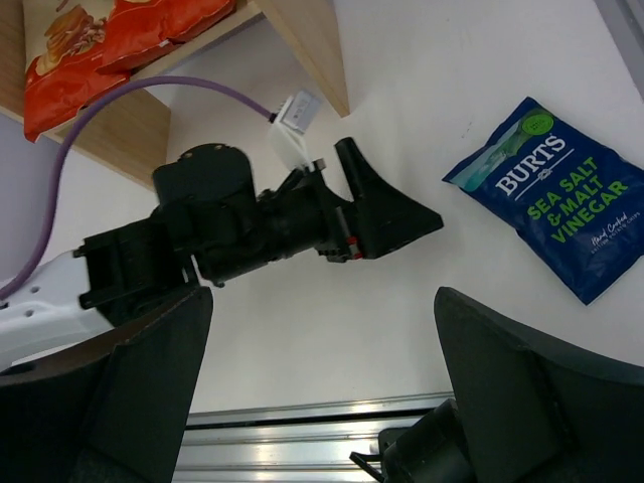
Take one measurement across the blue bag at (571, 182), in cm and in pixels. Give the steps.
Actual span ≈ 12.1 cm
Edges: (523, 239), (604, 145)
Apparent span = sqrt((604 - 523)^2 + (239 - 145)^2) = 124 px
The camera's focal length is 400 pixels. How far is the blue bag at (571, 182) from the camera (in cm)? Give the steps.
Distance = focal length * actual span / apparent span = 400 * 12.1 / 124 = 39.0 cm
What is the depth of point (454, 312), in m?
0.129
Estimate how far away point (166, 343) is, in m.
0.109
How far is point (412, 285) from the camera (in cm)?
45.7
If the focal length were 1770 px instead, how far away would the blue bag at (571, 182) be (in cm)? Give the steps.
Distance = focal length * actual span / apparent span = 1770 * 12.1 / 124 = 172.7 cm
